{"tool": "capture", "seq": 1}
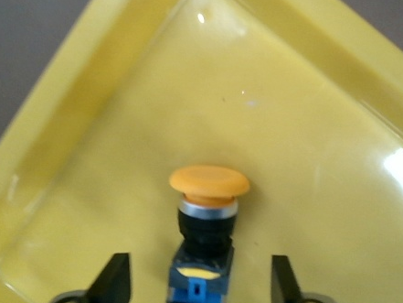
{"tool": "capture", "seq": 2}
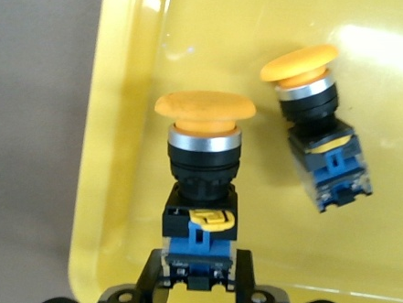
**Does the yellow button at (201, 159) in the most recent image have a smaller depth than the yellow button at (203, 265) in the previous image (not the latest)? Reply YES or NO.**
YES.

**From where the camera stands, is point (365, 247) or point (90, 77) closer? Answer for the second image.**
point (90, 77)

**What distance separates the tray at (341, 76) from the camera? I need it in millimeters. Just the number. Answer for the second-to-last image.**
166

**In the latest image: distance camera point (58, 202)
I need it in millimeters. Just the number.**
214

